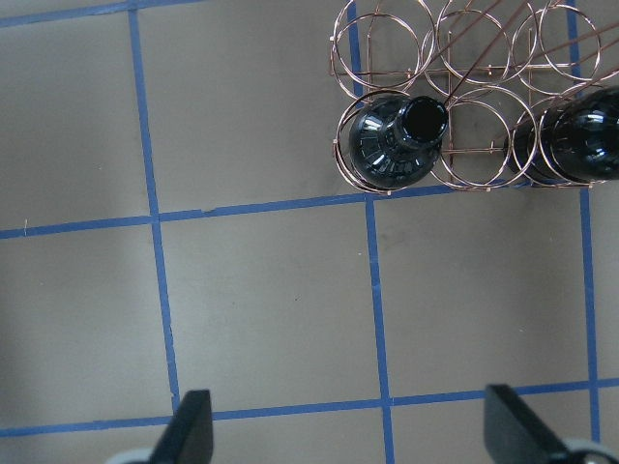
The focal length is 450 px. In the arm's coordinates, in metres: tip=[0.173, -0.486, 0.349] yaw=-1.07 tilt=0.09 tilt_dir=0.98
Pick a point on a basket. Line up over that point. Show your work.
Basket: pixel (464, 57)
Spot straight below the gripper: (336, 278)
Gap right in the picture ≈ 0.143 m
Gap up in the picture ≈ 0.241 m
Picture right, in the arm's axes = (cos(yaw), sin(yaw)) = (cos(-1.07), sin(-1.07)) = (0.480, -0.877)
Picture up, in the arm's axes = (-sin(yaw), cos(yaw)) = (0.877, 0.480)
Move = gap right × picture right + gap up × picture up = 0.143 × (0.480, -0.877) + 0.241 × (0.877, 0.480) = (0.280, -0.010) m
Target = tip + move = (0.173, -0.486) + (0.280, -0.010) = (0.453, -0.496) m
Length of the move = √(0.280² + (-0.010)²) = 0.280 m
Already lined up (within 0.02 m)? 0.280 ≥ 0.02, so no
